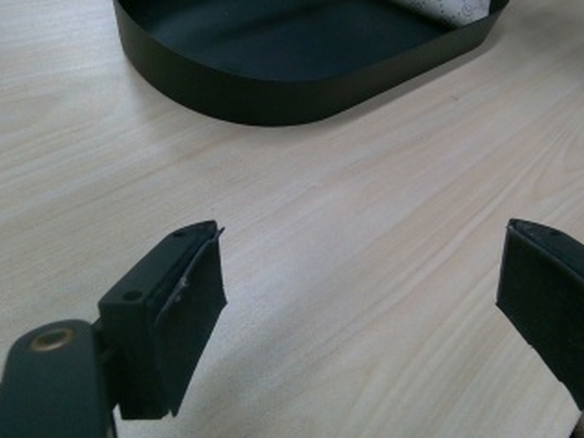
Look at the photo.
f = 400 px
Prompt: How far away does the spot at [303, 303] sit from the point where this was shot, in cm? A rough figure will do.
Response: 16cm

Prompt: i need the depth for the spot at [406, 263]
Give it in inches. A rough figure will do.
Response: 7in

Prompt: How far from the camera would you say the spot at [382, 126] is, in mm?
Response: 221mm

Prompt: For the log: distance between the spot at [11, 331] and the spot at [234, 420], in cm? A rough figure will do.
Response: 8cm

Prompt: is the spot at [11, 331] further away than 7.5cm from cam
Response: Yes

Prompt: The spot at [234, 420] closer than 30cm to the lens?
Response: Yes

